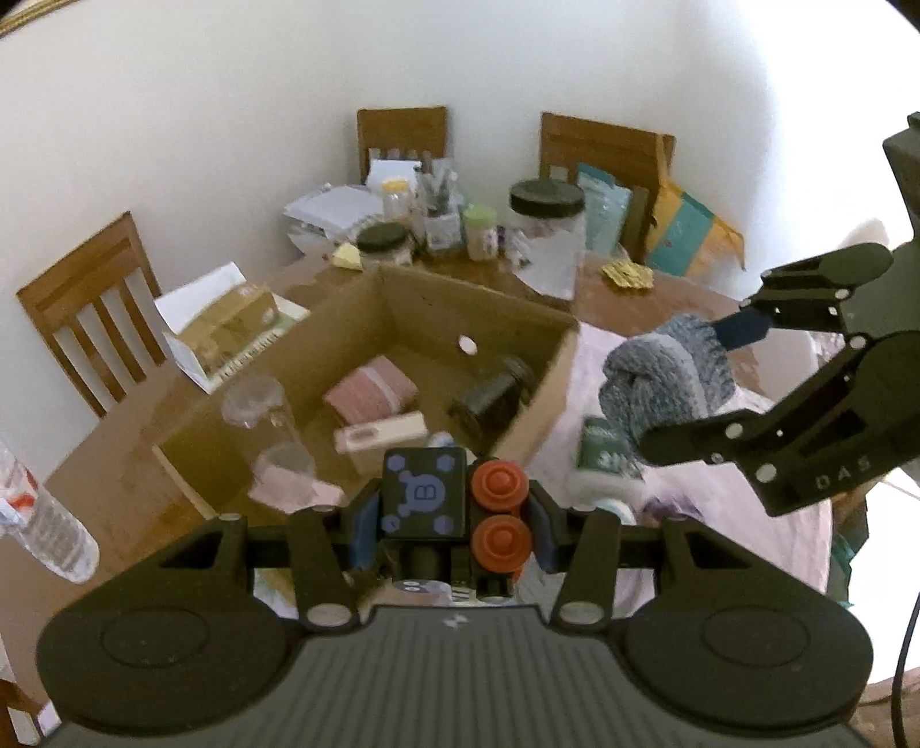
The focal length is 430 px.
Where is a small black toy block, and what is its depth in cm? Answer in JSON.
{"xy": [423, 492], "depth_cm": 13.9}
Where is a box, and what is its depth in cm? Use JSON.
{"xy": [518, 323], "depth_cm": 38.0}
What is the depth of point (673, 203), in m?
0.90
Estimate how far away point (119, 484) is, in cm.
37.7
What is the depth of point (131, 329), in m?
0.93
